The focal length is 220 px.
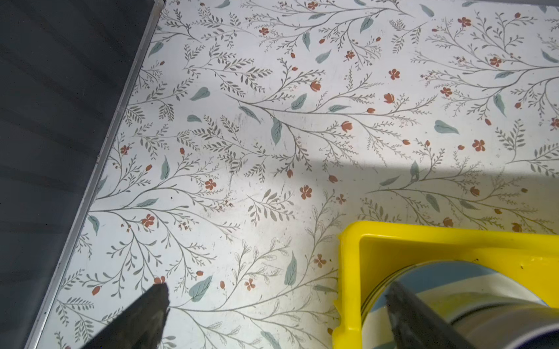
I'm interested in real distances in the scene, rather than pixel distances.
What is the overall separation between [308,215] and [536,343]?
195 millimetres

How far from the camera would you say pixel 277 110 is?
0.323 metres

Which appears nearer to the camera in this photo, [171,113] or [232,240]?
[232,240]

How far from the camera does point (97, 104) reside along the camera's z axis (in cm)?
35.0

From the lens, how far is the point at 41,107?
27.4cm

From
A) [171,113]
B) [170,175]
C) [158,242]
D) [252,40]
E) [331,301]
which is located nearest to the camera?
[331,301]

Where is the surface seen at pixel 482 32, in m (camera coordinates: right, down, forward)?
(0.309, -0.202, 0.341)

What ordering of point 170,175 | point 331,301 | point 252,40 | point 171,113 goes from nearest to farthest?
point 331,301, point 170,175, point 171,113, point 252,40

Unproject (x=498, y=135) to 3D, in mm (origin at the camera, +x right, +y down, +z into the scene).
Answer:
(290, -48, 301)

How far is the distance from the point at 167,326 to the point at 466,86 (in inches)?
19.23

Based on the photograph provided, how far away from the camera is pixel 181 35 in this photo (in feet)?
1.193

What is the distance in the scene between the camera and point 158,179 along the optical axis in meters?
0.304

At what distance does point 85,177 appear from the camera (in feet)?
1.143

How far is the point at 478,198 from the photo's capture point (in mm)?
282

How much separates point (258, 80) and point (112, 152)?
235 mm

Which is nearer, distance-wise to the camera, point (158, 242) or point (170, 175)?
point (158, 242)

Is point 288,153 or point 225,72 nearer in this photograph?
point 288,153

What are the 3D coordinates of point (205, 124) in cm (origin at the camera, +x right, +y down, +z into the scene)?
(-10.7, -6.9, 32.1)

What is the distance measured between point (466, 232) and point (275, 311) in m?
0.200

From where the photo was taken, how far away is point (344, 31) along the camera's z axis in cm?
35.2

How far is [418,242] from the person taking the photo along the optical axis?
0.605 ft

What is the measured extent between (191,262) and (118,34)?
37.4 cm

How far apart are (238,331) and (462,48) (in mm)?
477
